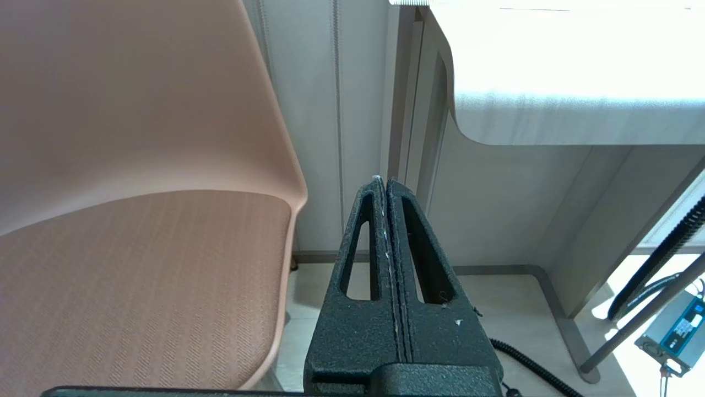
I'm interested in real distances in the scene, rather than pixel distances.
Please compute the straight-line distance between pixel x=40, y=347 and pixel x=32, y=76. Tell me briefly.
Estimated: 37.6 centimetres.
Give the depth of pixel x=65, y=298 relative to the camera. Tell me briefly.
Maybe 47.8 centimetres.
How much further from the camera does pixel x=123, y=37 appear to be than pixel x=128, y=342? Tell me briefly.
By about 7.6 centimetres.
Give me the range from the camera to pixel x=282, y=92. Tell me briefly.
Roughly 68.7 centimetres from the viewpoint.
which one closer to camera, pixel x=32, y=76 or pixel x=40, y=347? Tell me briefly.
Looks like pixel x=40, y=347.
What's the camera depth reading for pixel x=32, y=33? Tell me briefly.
Around 48.5 centimetres.
